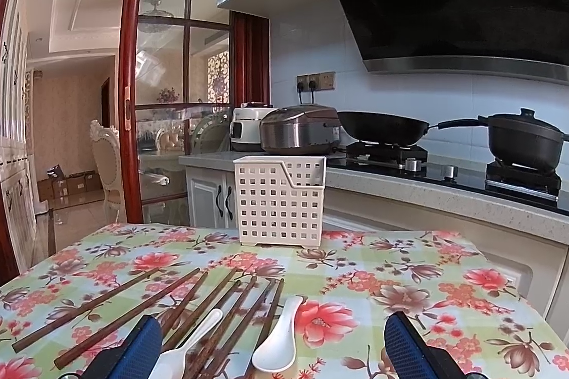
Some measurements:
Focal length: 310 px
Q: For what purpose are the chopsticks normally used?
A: Picking up and eating food
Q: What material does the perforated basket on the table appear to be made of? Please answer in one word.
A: Plastic
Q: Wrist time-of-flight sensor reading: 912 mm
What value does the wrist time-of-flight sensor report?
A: 912 mm
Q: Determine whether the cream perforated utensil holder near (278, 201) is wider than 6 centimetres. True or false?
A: True
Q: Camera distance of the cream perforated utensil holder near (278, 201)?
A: 49.8 centimetres
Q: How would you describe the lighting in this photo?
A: The scene is clearly and fairly evenly lit, with no heavy shadows over the table.
